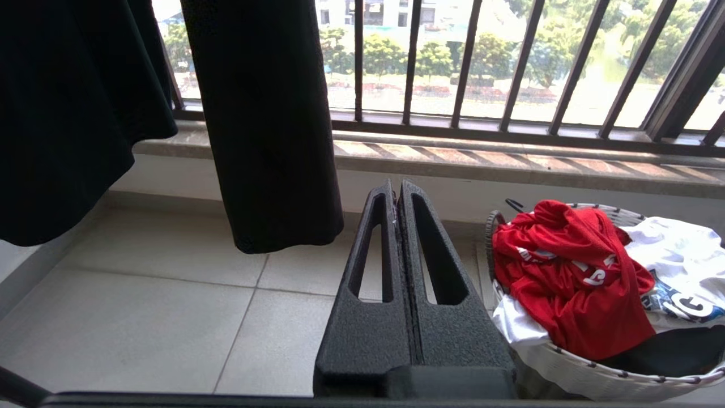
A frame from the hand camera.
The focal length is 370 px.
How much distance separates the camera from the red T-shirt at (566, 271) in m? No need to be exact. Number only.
0.52
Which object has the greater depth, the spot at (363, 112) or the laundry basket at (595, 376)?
spot at (363, 112)
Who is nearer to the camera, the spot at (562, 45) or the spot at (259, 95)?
spot at (259, 95)
